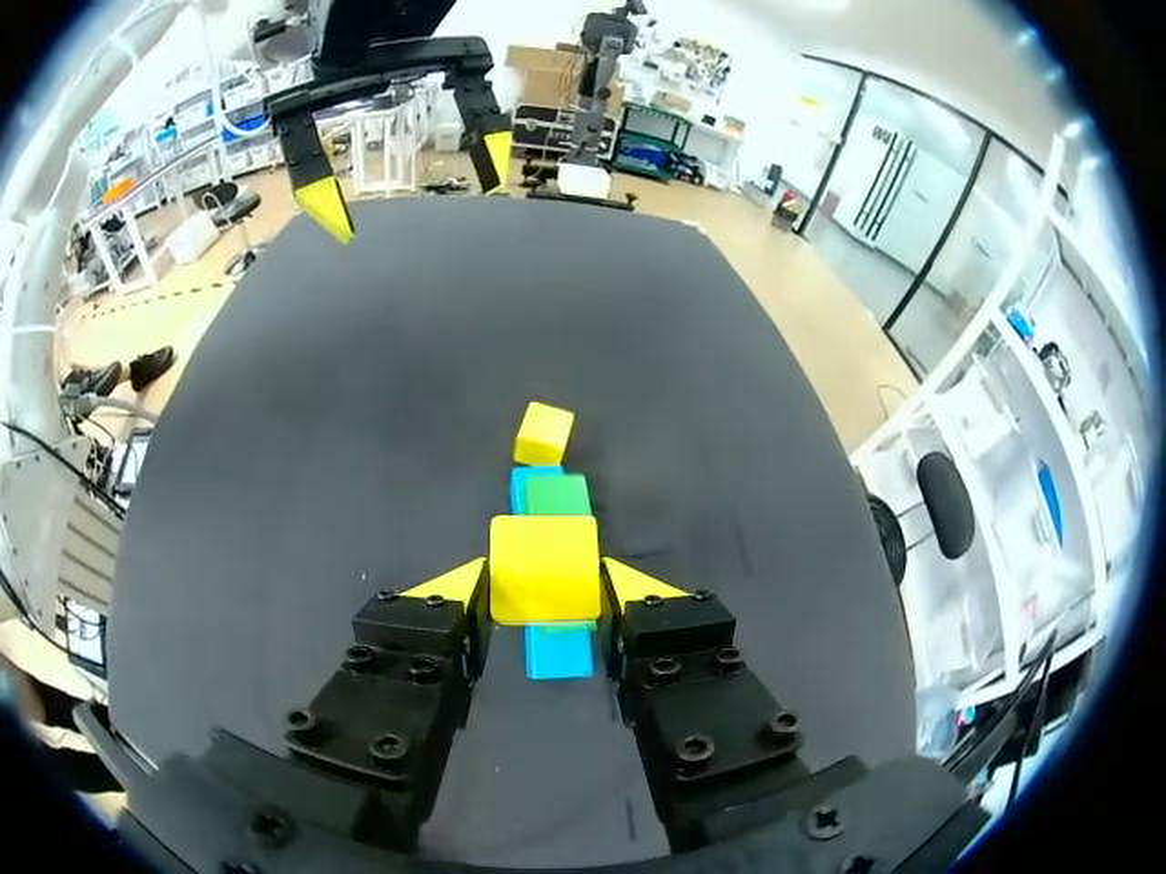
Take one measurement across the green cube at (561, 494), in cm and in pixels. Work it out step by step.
Physical size ≈ 2.9 cm
Edges: (527, 494), (587, 494)
Size in pixels = 587 − 527 = 60 px
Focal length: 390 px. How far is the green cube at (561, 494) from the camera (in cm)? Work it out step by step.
Depth = focal length × physical size ÷ size in pixels = 390 × 2.9 ÷ 60 = 18.9 cm
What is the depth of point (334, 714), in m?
0.041
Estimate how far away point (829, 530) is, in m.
0.265
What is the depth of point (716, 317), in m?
0.411
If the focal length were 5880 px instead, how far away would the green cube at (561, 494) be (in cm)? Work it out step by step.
Depth = focal length × physical size ÷ size in pixels = 5880 × 2.9 ÷ 60 = 284.2 cm
